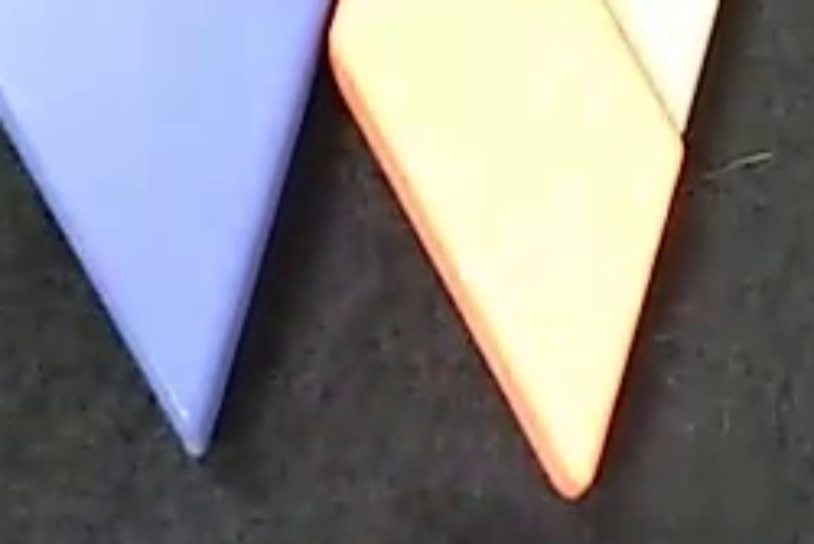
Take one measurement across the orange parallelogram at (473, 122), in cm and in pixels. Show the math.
Real size ≈ 2.6 cm
Endpoints: (386, 169), (624, 41)
Size in the image = √((624 - 386)² + (169 - 41)²) = 270 px
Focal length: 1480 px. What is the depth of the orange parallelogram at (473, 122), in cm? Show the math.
Depth = focal length · real size / size in the image = 1480 · 2.6 / 270 = 14.3 cm
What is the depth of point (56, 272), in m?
0.14
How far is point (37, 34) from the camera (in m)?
0.13
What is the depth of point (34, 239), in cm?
14.1
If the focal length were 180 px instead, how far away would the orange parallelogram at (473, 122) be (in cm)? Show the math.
Depth = focal length · real size / size in the image = 180 · 2.6 / 270 = 1.7 cm
